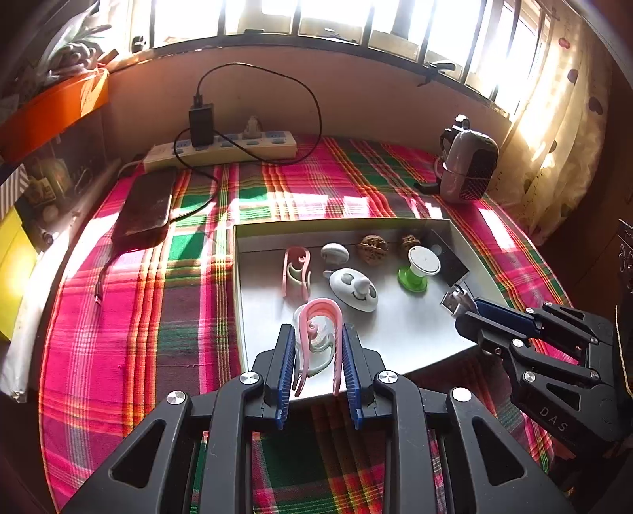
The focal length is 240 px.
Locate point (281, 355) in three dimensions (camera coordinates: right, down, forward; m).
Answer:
(-0.014, 0.035, 0.094)

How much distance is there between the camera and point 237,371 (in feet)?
0.51

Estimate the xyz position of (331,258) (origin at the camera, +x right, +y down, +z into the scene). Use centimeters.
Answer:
(1.3, -0.9, 21.4)

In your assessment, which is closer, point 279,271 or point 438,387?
point 438,387

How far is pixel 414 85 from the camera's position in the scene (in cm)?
39.4

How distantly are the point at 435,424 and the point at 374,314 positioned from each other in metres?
0.14

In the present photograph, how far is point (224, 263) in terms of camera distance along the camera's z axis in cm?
21.5

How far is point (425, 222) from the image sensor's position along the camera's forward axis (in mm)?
251

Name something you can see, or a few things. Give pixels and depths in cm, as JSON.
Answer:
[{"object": "small heater", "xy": [467, 166], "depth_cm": 29.7}, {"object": "pink U-shaped clip", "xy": [319, 330], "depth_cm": 13.2}, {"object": "power strip", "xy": [222, 152], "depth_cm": 32.7}, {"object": "shallow white tray", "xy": [403, 336], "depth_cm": 19.2}, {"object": "dark phone", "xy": [144, 208], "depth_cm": 23.5}, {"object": "plaid cloth", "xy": [138, 316], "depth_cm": 16.7}]

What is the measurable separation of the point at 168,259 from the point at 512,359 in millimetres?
285

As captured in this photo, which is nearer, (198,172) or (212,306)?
(212,306)

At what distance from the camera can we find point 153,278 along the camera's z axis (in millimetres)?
192

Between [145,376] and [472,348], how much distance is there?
256 millimetres

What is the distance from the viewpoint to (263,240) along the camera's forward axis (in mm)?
218

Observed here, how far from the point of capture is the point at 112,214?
0.777 feet

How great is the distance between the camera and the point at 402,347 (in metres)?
0.18

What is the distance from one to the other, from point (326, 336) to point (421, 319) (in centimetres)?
11.9
